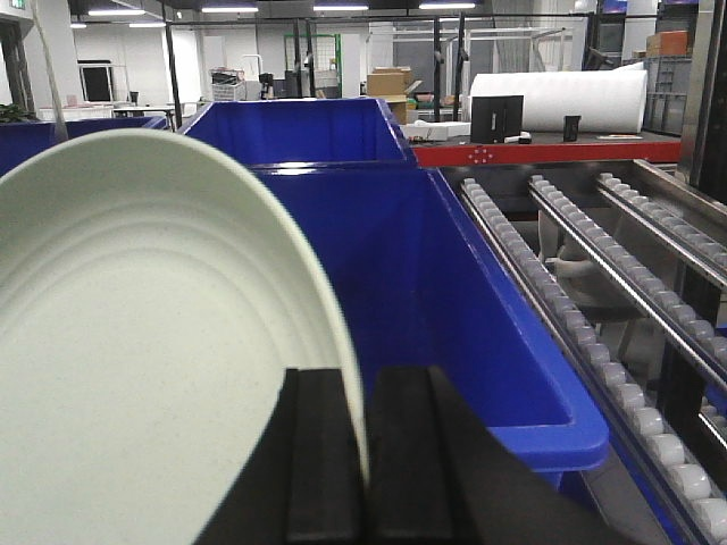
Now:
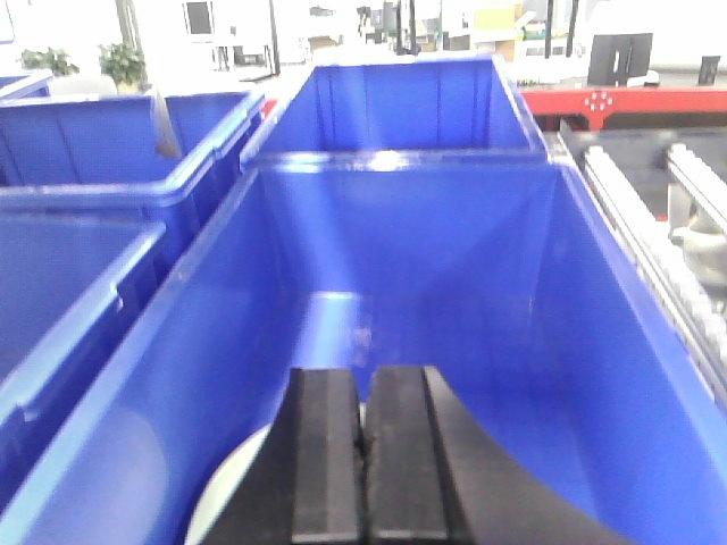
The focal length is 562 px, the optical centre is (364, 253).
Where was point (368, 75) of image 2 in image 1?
[265, 112]
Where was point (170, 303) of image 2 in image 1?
hidden
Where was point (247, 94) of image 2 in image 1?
[149, 119]
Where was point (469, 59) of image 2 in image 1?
[356, 99]
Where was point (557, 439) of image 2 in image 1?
hidden
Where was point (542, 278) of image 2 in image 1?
[420, 268]
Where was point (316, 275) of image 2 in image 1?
hidden
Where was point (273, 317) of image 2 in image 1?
hidden
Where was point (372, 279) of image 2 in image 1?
hidden
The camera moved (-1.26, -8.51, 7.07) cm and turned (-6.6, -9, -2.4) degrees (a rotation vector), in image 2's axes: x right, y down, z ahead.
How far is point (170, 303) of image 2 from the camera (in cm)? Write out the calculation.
Same point in image 1: hidden, so can't triangulate
Estimated depth ≈ 41.2 cm
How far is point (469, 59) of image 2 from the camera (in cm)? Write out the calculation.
Same point in image 1: (356, 99)
Lens distortion: small
With the camera's turn undone = (356, 99) rotated by (6.6, 9, 2.4) degrees = (455, 26)
Disparity in y = 26 − 59 = -33 px
Pixels from centre = 26 − 253 = -227 px
Depth = (focal length × move down − pixels from centre × move ahead) ÷ disparity = (562 × (-8.51) − (-227) × 7.07) ÷ (-33) = (-4782.62 − (-1604.89)) ÷ (-33) = -3177.73 ÷ (-33) = 96.3 cm
